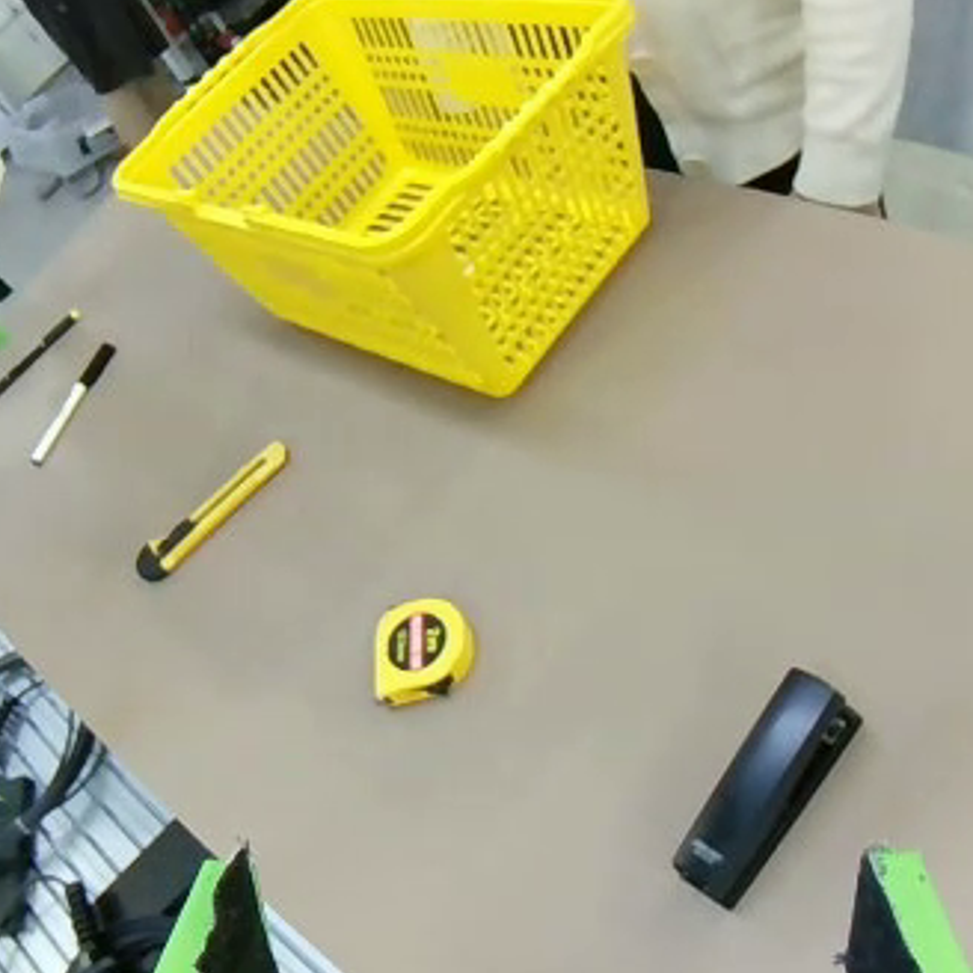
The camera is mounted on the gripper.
> From this vantage point, how far off is the yellow tape measure located at (422, 636)?
A. 13.7 centimetres
B. 63.4 centimetres
C. 22.8 centimetres
D. 38.0 centimetres
B.
> Tell me how far into the scene the black stapler sits, measured from the camera.
A. 48.9 centimetres
B. 11.2 centimetres
C. 102.2 centimetres
D. 23.4 centimetres
A.
> What would the black stapler measure tip to tip?
A. 21.5 centimetres
B. 11.5 centimetres
B.
> Quick check: how far is the yellow tape measure located at (422, 636) from the black stapler located at (805, 725)?
A. 24.5 centimetres
B. 6.1 centimetres
C. 9.7 centimetres
D. 15.4 centimetres
A.
